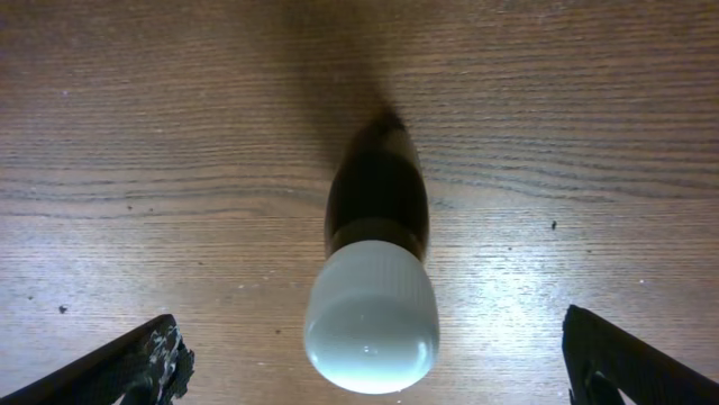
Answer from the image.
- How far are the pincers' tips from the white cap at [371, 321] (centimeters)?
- 2.5 centimeters in a straight line.
